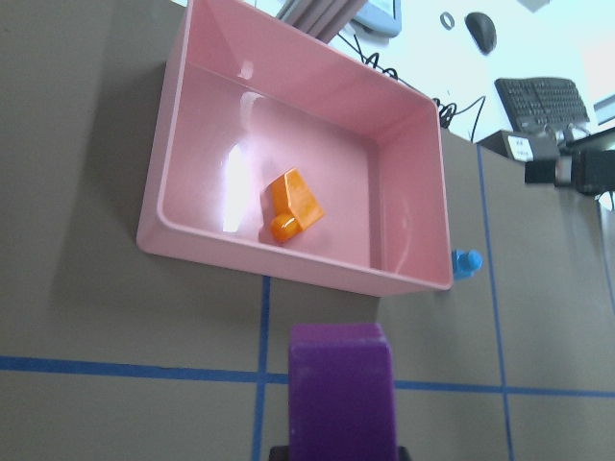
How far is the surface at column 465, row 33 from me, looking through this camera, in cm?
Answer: 115.3 cm
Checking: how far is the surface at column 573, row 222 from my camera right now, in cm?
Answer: 98.5 cm
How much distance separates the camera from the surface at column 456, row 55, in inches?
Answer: 43.0 in
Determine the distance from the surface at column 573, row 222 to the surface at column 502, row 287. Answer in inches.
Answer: 14.6 in
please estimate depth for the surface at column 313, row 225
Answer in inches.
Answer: 21.3 in
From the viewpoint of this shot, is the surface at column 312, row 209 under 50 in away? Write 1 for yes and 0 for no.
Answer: 1
